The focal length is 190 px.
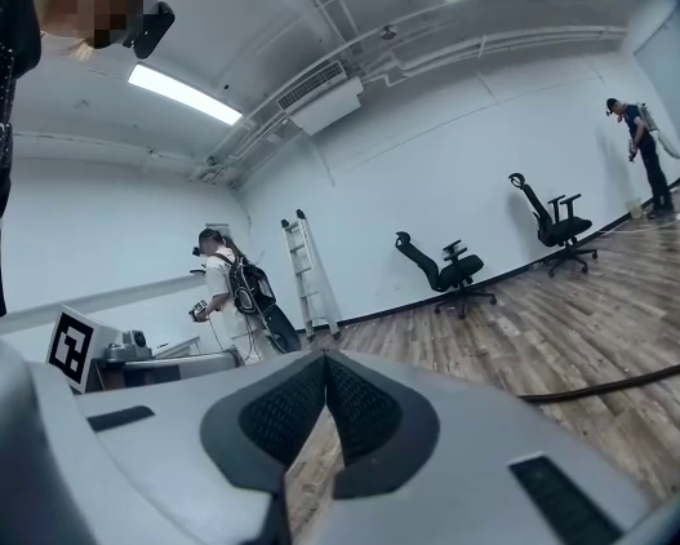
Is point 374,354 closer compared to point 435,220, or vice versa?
point 374,354

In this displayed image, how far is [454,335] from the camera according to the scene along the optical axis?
5.441 feet

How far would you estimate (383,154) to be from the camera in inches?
96.35

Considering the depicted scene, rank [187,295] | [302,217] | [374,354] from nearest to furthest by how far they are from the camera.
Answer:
[374,354] → [187,295] → [302,217]

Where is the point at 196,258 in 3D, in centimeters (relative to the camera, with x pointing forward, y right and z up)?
(244.2, -210.2, 17.9)

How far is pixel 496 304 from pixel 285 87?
3343 mm

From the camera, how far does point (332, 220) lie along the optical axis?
2.90 meters

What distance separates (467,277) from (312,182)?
8.309 feet

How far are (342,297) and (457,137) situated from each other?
9.305 feet

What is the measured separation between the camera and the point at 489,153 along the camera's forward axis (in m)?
1.95

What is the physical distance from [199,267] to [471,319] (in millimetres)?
3492

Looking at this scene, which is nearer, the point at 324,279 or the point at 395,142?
the point at 395,142

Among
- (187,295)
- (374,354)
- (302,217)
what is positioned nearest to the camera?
(374,354)

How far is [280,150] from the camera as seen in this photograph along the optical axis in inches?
116.76

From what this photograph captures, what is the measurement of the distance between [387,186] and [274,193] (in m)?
1.96

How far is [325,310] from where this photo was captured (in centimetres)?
283.7

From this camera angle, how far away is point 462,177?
216.0 centimetres

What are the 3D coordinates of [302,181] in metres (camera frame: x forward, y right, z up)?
(2.950, -0.601, 1.489)

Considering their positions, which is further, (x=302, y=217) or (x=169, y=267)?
(x=302, y=217)

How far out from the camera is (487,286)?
90.19 inches

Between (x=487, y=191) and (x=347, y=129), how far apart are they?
7.060 feet

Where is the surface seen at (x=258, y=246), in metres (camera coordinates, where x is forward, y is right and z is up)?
(3.494, -1.545, 0.497)

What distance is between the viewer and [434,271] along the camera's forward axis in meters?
2.22
